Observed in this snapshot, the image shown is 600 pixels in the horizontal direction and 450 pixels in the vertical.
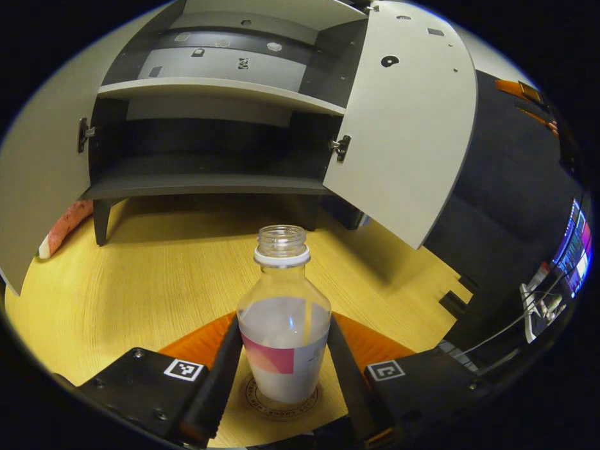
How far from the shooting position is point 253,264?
12.66 inches

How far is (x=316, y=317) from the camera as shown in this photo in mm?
106

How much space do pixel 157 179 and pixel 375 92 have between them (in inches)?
16.37

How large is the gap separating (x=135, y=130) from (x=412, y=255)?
811 mm

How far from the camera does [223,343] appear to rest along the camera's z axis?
0.301ft

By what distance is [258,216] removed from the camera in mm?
461

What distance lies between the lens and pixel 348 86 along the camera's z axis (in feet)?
1.134

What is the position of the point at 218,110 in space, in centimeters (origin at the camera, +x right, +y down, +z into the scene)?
(-20.8, -34.6, 43.3)

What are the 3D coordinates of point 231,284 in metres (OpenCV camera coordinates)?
(-0.097, 0.097, 0.272)

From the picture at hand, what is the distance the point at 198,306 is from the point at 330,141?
0.396 metres

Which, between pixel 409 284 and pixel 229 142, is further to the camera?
pixel 229 142

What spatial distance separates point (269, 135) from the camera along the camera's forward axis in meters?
0.544

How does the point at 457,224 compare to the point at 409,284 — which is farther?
the point at 457,224

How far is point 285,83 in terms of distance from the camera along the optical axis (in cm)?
49.0

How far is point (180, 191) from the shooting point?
27.7 cm

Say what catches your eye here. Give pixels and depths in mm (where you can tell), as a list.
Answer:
- wooden desk (145, 285): 220 mm
- cabinet (209, 149): 489 mm
- bottle (284, 330): 95 mm
- round coaster (281, 401)

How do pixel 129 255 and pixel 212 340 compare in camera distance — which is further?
pixel 129 255

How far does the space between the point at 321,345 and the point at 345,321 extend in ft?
0.087
